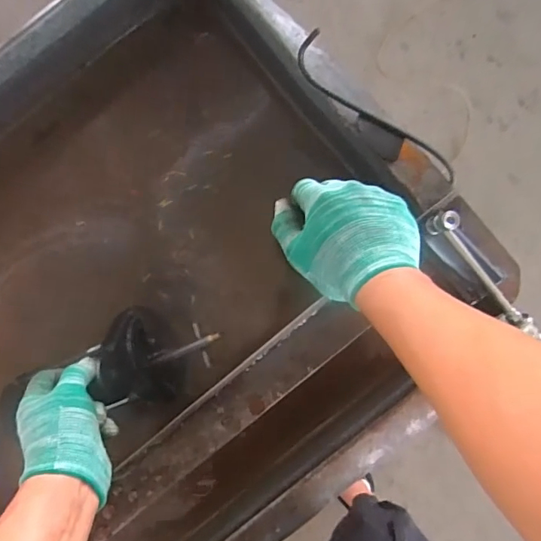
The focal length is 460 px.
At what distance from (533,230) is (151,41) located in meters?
1.067

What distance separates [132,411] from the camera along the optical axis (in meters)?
0.543

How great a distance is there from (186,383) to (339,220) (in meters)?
0.306

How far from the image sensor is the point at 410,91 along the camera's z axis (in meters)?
1.235

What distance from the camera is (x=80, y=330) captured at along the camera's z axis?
24.94 inches

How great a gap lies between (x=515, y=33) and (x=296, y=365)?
120.7cm

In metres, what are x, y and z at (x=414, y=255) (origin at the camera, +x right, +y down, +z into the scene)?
(0.124, -0.013, 0.392)

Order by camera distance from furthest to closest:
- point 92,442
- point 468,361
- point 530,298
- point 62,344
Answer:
point 530,298 → point 62,344 → point 92,442 → point 468,361

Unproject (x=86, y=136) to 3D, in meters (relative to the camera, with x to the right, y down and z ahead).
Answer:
(-0.262, -0.190, 0.647)

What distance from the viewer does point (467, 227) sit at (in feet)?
1.507

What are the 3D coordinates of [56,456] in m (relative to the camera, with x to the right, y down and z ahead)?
(-0.169, 0.147, 0.359)

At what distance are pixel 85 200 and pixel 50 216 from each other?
0.053 metres

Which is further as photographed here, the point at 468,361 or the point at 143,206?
the point at 143,206

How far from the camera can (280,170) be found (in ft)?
2.119

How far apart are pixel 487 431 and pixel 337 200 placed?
0.686ft

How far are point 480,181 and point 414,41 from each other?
0.423 m

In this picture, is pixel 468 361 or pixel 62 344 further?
pixel 62 344

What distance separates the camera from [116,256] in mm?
647

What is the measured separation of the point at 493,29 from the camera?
47.36 inches

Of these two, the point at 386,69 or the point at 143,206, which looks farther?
the point at 386,69

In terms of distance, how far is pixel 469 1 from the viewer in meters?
1.187

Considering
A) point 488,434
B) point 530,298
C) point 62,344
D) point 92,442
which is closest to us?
point 488,434

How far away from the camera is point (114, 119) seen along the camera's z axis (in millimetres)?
645
